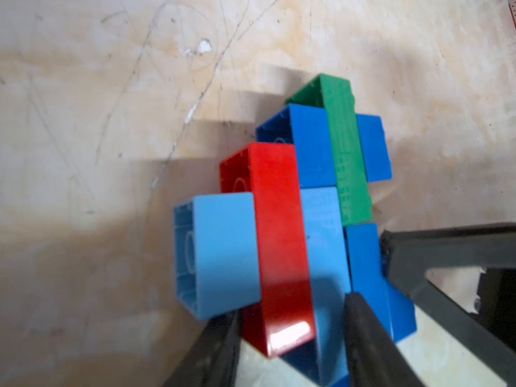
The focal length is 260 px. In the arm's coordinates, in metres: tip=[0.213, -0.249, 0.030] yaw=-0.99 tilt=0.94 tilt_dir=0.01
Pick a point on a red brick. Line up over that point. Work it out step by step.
Red brick: at (278, 220)
Going straight down, the gripper lands at: (291, 307)
Gap right in the image ≈ -0.014 m
Gap up in the image ≈ 0.028 m
Image right, in the arm's axes = (cos(yaw), sin(yaw)) = (cos(-0.99), sin(-0.99)) = (0.549, -0.836)
Image up, in the arm's axes = (-sin(yaw), cos(yaw)) = (0.836, 0.549)
Move = gap right · image right + gap up · image up = -0.014 · (0.549, -0.836) + 0.028 · (0.836, 0.549) = (0.016, 0.027) m
New position = tip + move = (0.213, -0.249) + (0.016, 0.027) = (0.229, -0.222) m
Length of the move = √(0.016² + 0.027²) = 0.031 m
Lined up to begin with (within 0.02 m)? 0.031 ≥ 0.02, so no
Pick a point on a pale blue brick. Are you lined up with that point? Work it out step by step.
Pale blue brick: at (322, 235)
Going straight down, the gripper lands at: (291, 307)
Gap right in the image ≈ 0.006 m
Gap up in the image ≈ 0.024 m
Image right, in the arm's axes = (cos(yaw), sin(yaw)) = (cos(-0.99), sin(-0.99)) = (0.549, -0.836)
Image up, in the arm's axes = (-sin(yaw), cos(yaw)) = (0.836, 0.549)
Move = gap right · image right + gap up · image up = 0.006 · (0.549, -0.836) + 0.024 · (0.836, 0.549) = (0.023, 0.008) m
New position = tip + move = (0.213, -0.249) + (0.023, 0.008) = (0.236, -0.241) m
Length of the move = √(0.023² + 0.008²) = 0.024 m
Lined up (within 0.02 m)? 0.024 ≥ 0.02, so no
